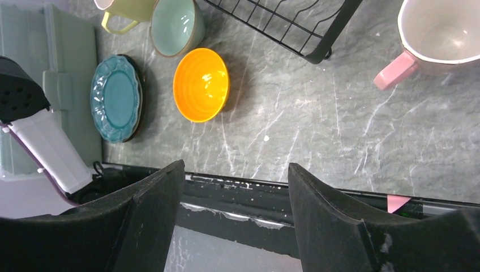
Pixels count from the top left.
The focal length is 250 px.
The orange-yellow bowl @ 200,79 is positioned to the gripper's left.
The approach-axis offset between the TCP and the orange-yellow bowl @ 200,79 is eleven inches.
